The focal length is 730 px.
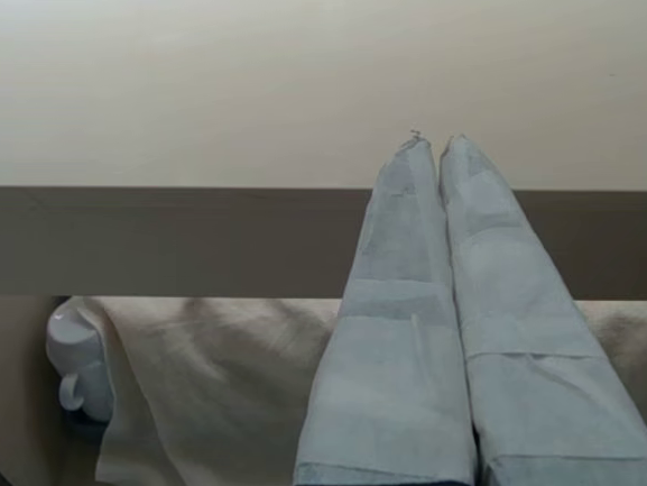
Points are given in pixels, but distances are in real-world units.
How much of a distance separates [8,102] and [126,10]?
0.101m

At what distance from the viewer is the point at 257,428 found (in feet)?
2.414

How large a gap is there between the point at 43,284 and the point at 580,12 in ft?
1.176

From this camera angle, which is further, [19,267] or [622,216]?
[19,267]

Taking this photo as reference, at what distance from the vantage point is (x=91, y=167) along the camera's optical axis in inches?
14.49

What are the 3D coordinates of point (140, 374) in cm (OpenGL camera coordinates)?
(-17.0, -12.2, -70.9)

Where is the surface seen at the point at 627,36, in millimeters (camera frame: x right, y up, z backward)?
(181, 123, -414)

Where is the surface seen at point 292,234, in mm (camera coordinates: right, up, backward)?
(-15, 5, -374)

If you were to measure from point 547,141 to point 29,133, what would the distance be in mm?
267

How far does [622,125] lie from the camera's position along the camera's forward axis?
36.3 cm

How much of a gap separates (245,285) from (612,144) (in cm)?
21.1

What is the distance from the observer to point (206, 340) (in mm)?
699

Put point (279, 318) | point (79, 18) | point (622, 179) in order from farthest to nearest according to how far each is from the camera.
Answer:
1. point (279, 318)
2. point (79, 18)
3. point (622, 179)

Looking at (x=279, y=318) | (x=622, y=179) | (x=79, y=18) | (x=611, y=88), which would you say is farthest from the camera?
(x=279, y=318)

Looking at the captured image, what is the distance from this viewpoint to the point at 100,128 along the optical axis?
387mm

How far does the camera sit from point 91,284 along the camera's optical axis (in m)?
0.428

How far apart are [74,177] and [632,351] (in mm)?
504

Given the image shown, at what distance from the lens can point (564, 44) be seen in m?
0.413

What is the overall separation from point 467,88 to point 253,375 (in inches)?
16.01

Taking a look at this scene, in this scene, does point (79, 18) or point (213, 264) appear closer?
point (213, 264)

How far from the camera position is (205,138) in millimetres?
377

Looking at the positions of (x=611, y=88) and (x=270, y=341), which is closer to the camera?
(x=611, y=88)

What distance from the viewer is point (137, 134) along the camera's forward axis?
383 millimetres
